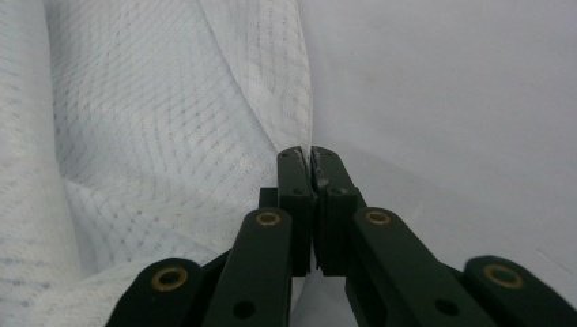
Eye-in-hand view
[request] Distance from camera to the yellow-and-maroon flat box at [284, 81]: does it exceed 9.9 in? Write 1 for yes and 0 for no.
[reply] not visible
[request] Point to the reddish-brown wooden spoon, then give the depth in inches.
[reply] no reddish-brown wooden spoon in this image
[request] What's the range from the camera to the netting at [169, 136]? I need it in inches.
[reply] ~4.7 in
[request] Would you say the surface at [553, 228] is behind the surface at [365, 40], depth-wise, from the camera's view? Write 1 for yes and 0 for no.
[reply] 0
